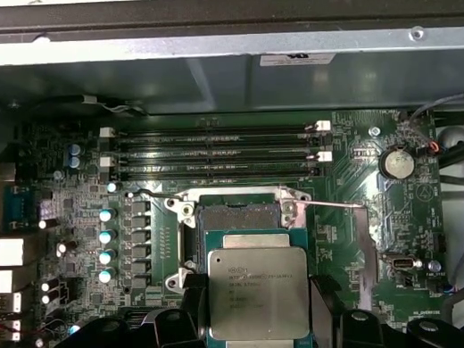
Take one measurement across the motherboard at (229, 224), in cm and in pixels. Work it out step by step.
Actual size ≈ 29.2 cm
Edges: (8, 236), (441, 213)
Apparent size = √((441 − 8)² + (236 − 213)²) = 434 px
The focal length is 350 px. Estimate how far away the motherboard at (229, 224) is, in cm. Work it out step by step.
Depth = focal length × actual size ÷ apparent size = 350 × 29.2 ÷ 434 = 23.5 cm
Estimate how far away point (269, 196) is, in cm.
24.7
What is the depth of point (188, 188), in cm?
25.1
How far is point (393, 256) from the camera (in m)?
0.234
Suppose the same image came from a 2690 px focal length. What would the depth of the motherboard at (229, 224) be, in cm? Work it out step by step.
Depth = focal length × actual size ÷ apparent size = 2690 × 29.2 ÷ 434 = 181.0 cm
